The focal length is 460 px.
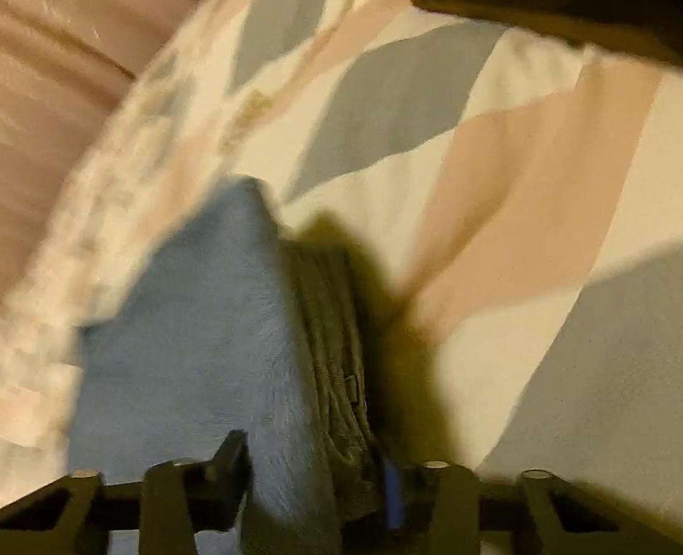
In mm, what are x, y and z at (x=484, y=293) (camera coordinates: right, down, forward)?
(58, 6, 183)

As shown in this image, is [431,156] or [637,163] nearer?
[637,163]

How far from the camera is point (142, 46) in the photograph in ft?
5.110

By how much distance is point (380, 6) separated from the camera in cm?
37.4

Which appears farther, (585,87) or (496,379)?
(585,87)

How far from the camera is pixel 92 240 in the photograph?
739 mm

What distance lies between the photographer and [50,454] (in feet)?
1.597

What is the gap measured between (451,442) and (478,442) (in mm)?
12

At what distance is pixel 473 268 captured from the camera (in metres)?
0.199

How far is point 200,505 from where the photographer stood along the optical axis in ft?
0.280

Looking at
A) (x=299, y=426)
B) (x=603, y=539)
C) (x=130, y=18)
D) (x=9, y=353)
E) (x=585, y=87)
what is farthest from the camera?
(x=130, y=18)

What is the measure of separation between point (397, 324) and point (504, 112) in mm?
128

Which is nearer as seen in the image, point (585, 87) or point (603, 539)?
point (603, 539)

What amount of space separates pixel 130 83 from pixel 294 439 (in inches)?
75.50

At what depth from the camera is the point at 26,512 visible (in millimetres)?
61

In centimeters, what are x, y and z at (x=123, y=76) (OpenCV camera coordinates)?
(-84.6, -83.8, 160.5)

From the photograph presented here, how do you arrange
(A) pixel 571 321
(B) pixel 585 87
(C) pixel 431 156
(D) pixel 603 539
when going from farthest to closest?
(C) pixel 431 156 > (B) pixel 585 87 > (A) pixel 571 321 > (D) pixel 603 539

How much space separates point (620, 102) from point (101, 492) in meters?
0.236

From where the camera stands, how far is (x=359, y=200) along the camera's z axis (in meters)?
0.268

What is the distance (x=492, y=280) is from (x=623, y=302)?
0.207 feet

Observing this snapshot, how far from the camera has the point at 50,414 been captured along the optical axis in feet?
1.771

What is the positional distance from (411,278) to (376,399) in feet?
0.212

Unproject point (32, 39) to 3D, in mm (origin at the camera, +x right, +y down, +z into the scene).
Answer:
(-1160, -985, 1349)
